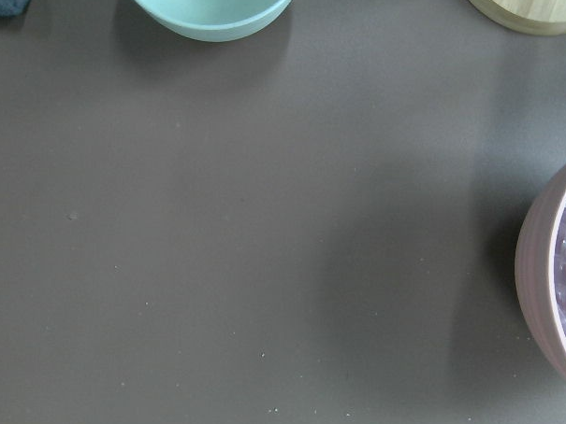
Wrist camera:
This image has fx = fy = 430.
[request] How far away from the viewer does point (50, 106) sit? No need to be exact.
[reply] The depth is 13 inches.
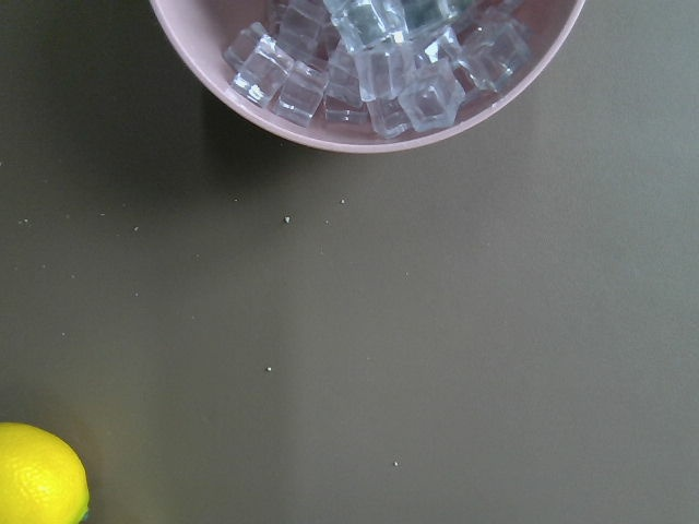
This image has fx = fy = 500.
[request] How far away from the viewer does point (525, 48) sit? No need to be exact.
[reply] The depth is 9 inches.
